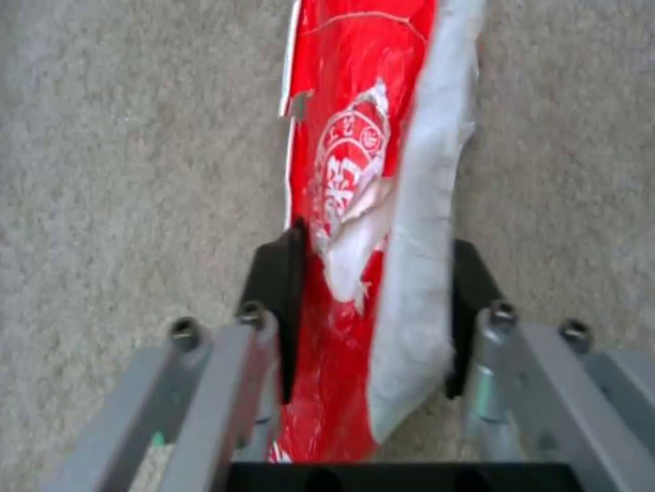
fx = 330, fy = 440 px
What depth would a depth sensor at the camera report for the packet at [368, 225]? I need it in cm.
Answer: 11.4 cm
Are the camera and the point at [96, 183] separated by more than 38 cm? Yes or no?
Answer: no
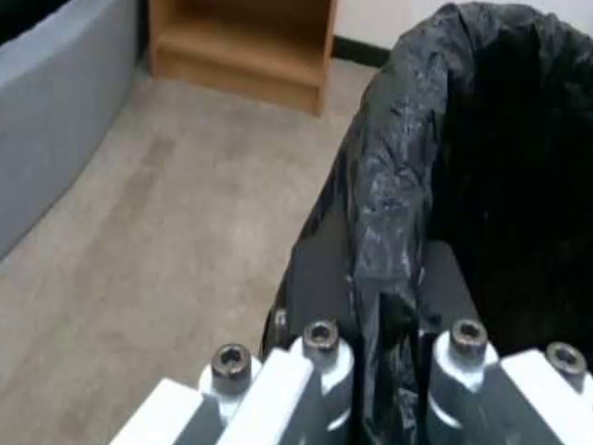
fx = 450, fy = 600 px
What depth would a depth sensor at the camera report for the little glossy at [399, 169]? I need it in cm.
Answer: 11.5 cm
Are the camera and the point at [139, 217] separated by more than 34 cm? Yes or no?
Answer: yes
